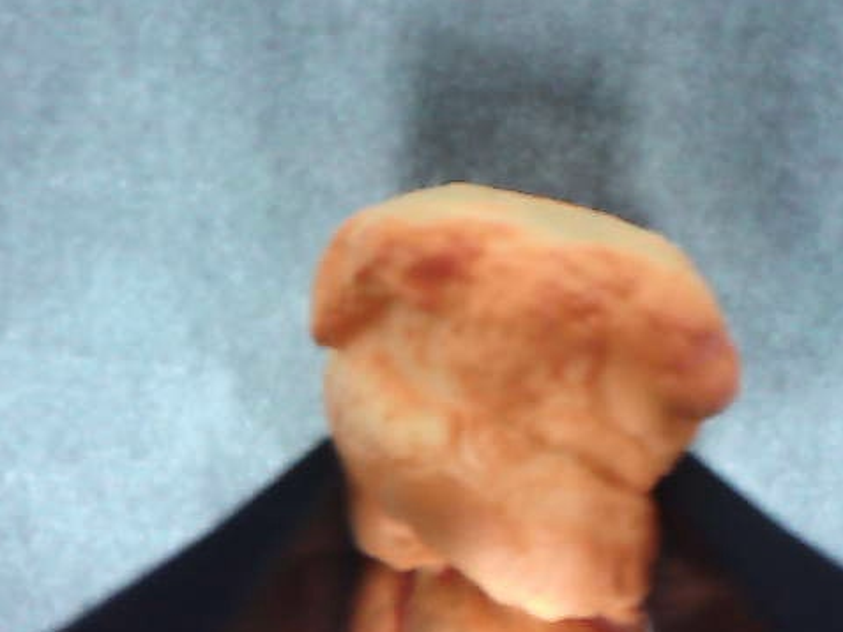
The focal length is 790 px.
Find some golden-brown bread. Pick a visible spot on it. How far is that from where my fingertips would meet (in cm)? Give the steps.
Where the fingertips would meet: at (499, 436), depth: about 12.3 cm
Golden-brown bread: at (532, 357), depth: about 8.1 cm
Ahead = object depth - fingertip depth = 8.1 - 12.3 = -4.2 cm
Right of the fingertips: about 0.3 cm
Down from the fingertips: about -1.8 cm
Total distance = sqrt(ahead^2 + right^2 + down^2) = sqrt((-4.2)^2 + 0.3^2 + (-1.8)^2) = 4.6 cm
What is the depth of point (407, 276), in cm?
8.6
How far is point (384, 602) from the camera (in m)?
0.10
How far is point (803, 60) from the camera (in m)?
0.12
